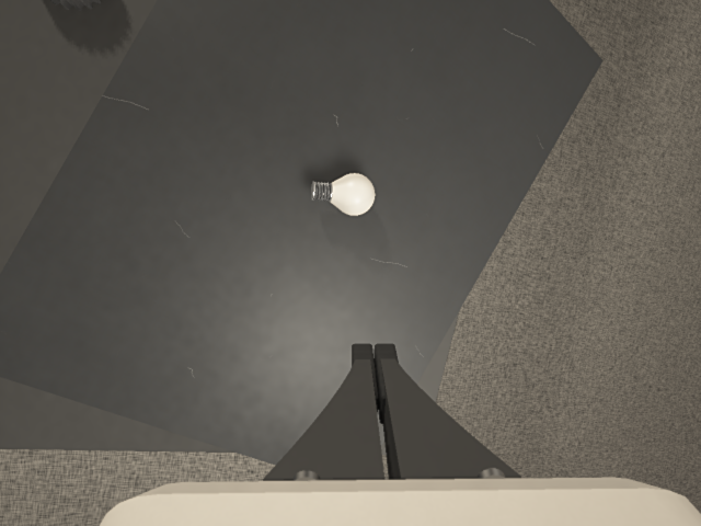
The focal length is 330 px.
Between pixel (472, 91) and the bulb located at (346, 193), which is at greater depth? pixel (472, 91)
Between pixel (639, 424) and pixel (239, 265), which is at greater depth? pixel (639, 424)
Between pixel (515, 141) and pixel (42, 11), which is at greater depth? pixel (515, 141)
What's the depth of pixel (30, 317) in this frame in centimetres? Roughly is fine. 27 cm
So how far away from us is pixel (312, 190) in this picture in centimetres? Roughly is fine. 29 cm
